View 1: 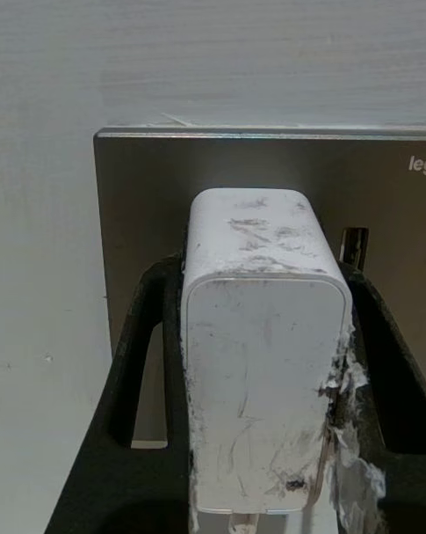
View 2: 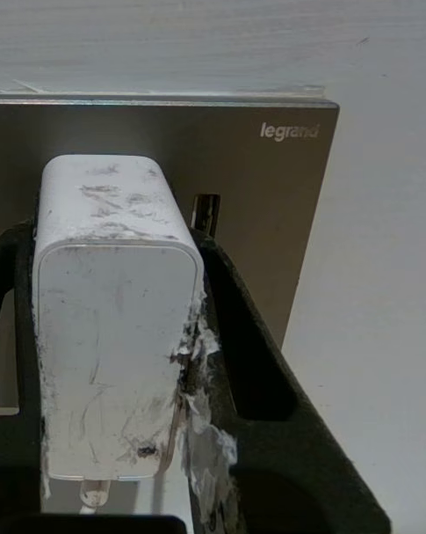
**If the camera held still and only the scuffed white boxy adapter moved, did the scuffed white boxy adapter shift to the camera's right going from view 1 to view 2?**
no

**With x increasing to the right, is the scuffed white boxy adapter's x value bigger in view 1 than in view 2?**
yes

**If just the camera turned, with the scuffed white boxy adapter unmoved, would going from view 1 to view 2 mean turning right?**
yes

